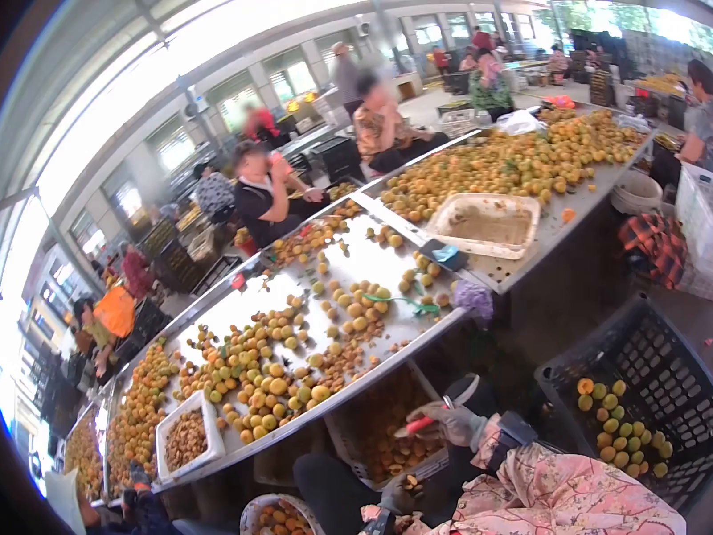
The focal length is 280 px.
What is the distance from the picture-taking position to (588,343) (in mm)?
386

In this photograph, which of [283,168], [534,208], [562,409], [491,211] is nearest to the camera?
[562,409]

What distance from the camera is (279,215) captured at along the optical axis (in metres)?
1.527

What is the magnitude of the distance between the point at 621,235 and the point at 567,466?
951mm

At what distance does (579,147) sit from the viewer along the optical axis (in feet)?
3.536

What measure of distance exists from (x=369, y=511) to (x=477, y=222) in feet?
3.409

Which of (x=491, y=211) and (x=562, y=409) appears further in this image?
(x=491, y=211)

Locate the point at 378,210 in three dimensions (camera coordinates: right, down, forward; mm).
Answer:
(102, -277, 1316)

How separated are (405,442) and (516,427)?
556 mm

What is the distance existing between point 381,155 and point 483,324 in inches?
58.88

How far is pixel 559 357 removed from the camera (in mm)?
374

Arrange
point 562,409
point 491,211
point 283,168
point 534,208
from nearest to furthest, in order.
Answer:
1. point 562,409
2. point 534,208
3. point 491,211
4. point 283,168

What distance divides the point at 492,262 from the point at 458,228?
0.774 ft

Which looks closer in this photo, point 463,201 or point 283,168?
point 463,201

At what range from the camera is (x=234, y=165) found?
1419 millimetres

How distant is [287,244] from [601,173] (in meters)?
1.700

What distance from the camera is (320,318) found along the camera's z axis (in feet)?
3.175

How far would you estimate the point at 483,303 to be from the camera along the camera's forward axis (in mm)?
656

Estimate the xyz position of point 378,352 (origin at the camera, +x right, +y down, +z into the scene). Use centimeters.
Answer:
(5.8, 24.4, 75.9)

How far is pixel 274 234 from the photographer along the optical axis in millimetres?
1755

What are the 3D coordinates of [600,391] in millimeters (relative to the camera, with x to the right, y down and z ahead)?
(605, 325, 432)

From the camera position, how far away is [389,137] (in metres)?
1.756
